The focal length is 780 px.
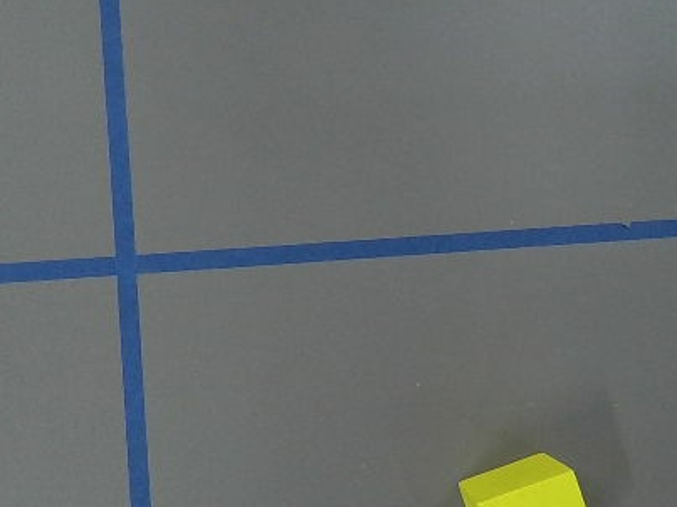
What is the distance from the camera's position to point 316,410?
406 mm

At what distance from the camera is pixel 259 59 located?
0.42 m

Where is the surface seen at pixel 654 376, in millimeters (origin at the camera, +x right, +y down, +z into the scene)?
(172, 67, 413)

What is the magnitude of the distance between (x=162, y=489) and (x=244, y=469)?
4.3cm

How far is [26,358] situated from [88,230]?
7.2cm

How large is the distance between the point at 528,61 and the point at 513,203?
79 mm

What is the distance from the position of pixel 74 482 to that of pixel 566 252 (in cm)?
28.3

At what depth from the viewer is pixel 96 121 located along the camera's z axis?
414 millimetres

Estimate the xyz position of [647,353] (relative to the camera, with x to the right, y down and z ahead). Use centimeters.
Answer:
(16.8, 5.4, 41.3)

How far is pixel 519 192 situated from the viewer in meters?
0.42

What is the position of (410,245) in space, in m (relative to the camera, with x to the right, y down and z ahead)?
(0.039, -0.004, 0.414)

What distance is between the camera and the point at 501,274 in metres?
0.41

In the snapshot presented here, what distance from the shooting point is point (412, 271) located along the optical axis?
1.356 ft

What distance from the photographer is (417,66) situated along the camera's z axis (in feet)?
1.38

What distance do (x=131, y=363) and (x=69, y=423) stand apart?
0.04 m

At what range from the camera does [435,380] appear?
0.41 metres

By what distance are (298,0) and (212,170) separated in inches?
4.00

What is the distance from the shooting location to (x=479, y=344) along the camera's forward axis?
1.350 ft
